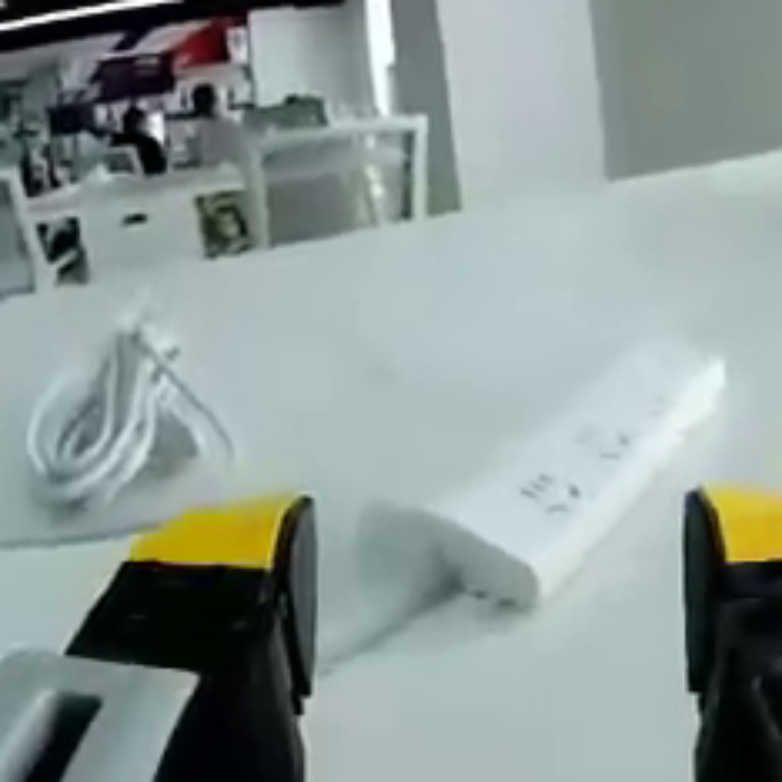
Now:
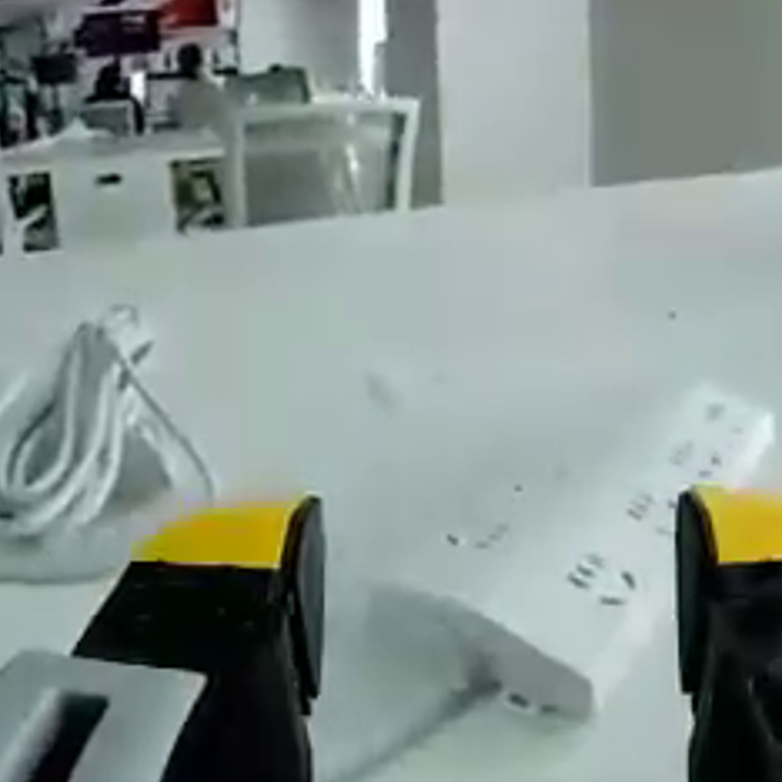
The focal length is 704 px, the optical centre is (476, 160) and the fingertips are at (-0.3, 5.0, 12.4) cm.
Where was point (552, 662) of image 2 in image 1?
[508, 558]
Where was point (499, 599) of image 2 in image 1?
[470, 511]
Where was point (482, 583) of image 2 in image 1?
[452, 496]
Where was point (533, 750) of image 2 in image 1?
[489, 632]
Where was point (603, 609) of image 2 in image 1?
[550, 515]
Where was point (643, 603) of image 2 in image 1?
[587, 511]
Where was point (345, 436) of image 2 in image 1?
[353, 407]
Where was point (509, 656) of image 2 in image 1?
[474, 563]
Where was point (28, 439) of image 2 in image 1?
[74, 428]
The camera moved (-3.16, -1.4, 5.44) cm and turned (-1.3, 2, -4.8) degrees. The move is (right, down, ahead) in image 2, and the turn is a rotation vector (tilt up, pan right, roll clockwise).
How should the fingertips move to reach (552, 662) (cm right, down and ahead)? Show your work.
Same point in image 1: (508, 558)
Lens distortion: too large to triangulate
Depth ≈ 17.4 cm
Right of the camera ≈ 2.4 cm
Down from the camera ≈ 15.4 cm
From the fingertips = (right, down, depth) − fingertips = (2.4, 15.4, 17.4) − (-0.3, 5.0, 12.4) = (2.7, 10.4, 5.0) cm
Between the fingers? no
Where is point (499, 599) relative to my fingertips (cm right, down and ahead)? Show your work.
Same point in image 1: (470, 511)
Lens distortion: too large to triangulate
Depth ≈ 19.4 cm
Right of the camera ≈ 0.8 cm
Down from the camera ≈ 14.1 cm
From the fingertips = (right, down, depth) − fingertips = (0.8, 14.1, 19.4) − (-0.3, 5.0, 12.4) = (1.1, 9.1, 7.0) cm
Between the fingers? no
